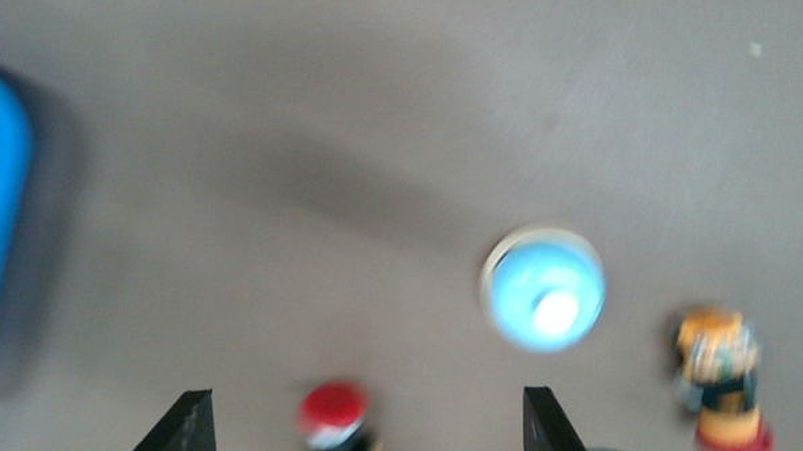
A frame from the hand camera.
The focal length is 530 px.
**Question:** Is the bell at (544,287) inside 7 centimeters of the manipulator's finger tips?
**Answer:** Nope

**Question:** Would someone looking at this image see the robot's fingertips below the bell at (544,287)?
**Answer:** Yep

